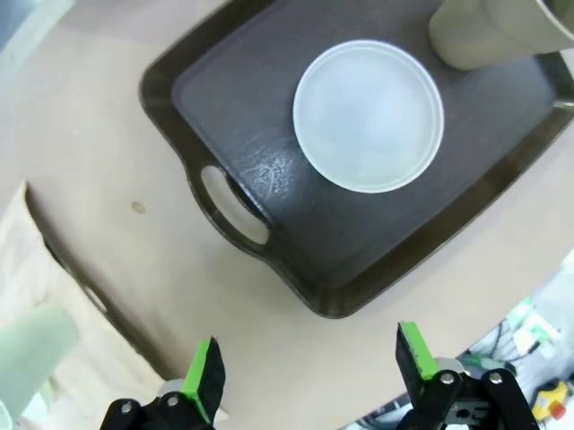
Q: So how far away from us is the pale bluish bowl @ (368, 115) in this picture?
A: 25.8 centimeters.
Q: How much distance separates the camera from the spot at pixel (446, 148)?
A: 29.8 centimeters.
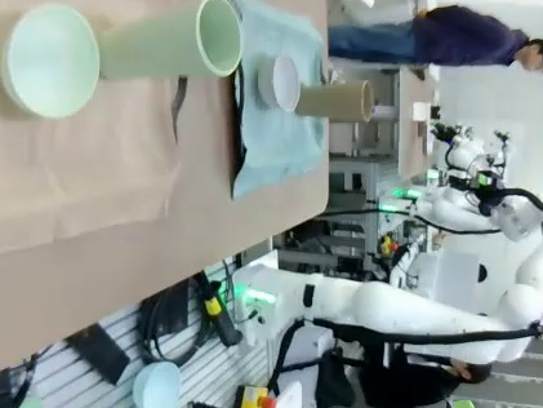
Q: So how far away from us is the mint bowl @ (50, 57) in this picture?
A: 45.2 centimeters.
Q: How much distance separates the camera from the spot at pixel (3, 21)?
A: 41.9 centimeters.
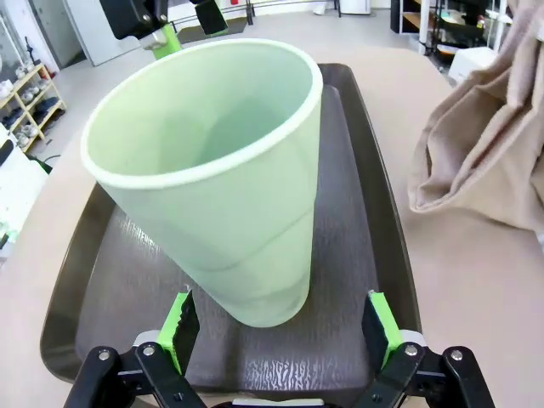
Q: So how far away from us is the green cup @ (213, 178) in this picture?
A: 7.8 centimeters.
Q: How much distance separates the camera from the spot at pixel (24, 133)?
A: 209.6 centimeters.
